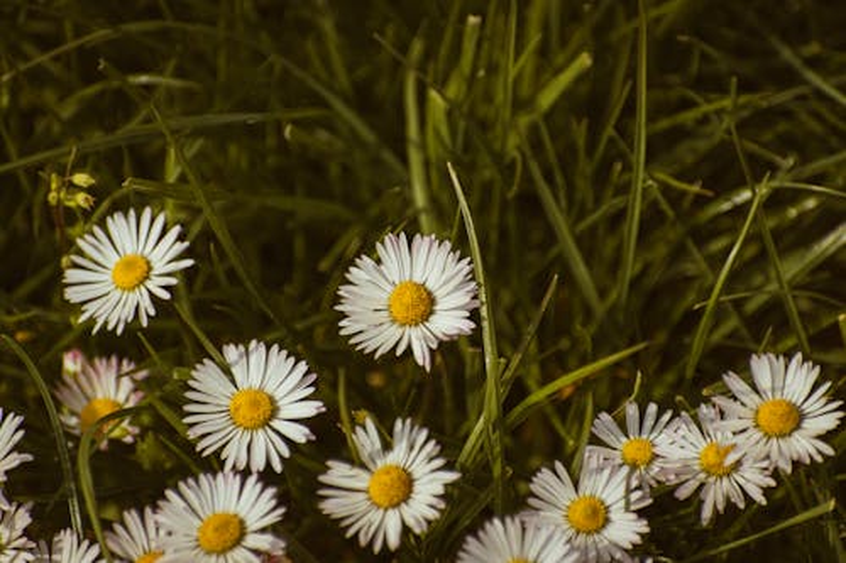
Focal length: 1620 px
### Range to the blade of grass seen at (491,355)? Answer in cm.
26.0 centimetres

